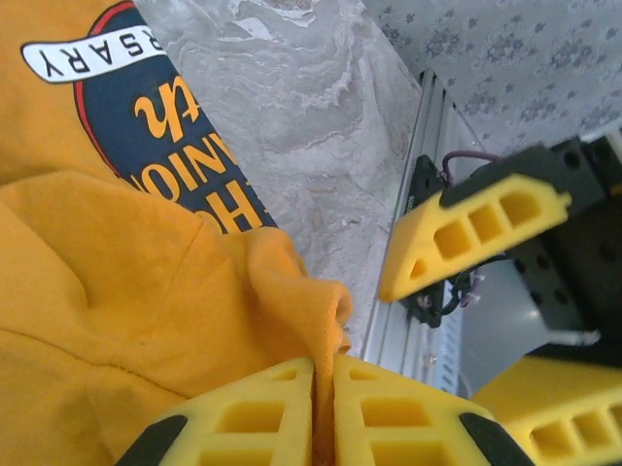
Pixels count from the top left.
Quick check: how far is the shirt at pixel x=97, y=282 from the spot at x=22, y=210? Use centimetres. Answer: About 3.7 centimetres, straight-line.
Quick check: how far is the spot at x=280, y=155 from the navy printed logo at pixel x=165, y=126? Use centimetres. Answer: About 9.2 centimetres, straight-line.
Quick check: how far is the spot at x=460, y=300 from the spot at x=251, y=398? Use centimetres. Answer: About 37.0 centimetres, straight-line.
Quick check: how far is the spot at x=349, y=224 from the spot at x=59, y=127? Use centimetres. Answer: About 20.9 centimetres, straight-line.
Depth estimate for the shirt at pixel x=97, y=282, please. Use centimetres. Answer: 13.1 centimetres or so.
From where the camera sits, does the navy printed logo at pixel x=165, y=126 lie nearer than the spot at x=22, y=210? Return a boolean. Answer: false
